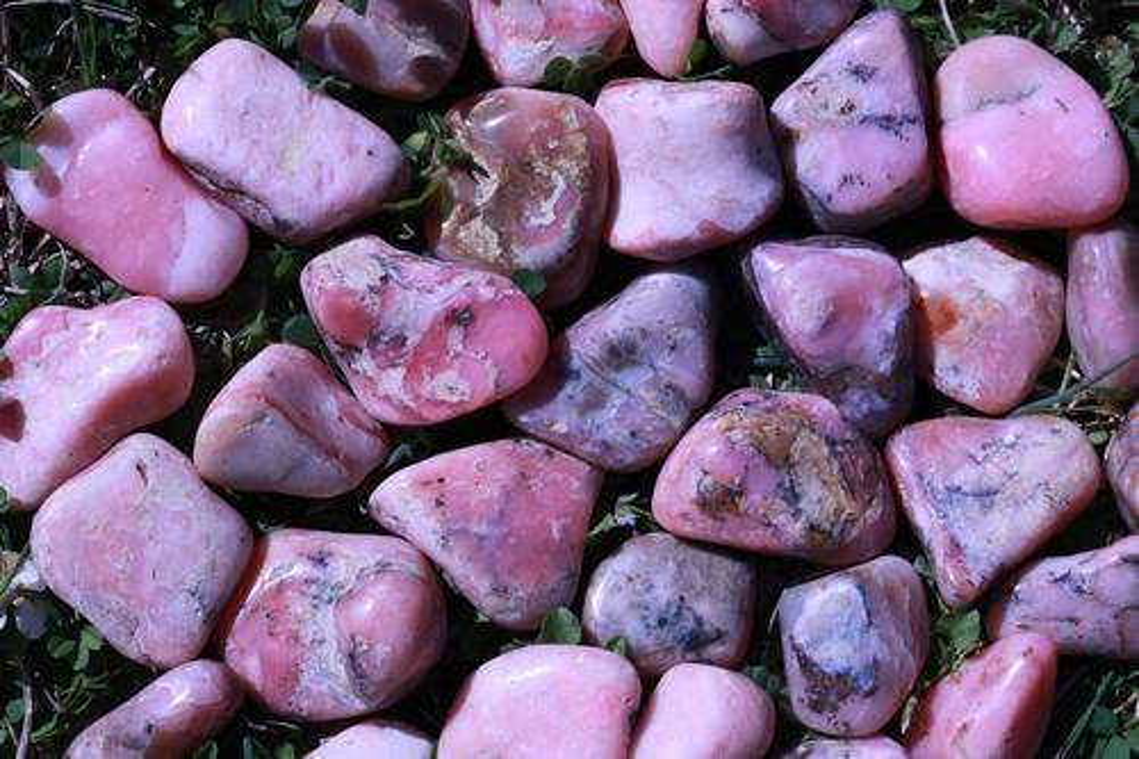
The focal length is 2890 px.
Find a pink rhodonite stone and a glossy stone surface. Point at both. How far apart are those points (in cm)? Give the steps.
Pink rhodonite stone: at (279, 144), depth ≈ 31.4 cm
Glossy stone surface: at (422, 331), depth ≈ 31.3 cm
Offset across the image ≈ 2.6 cm
Depth offset = 31.4 - 31.3 = 0.1 cm
Distance = √(offset across the image² + depth offset²) = √(2.6² + 0.1²) = 2.6 cm
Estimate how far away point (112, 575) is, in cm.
31.1
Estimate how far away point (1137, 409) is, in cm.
31.9
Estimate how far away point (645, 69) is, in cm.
32.9
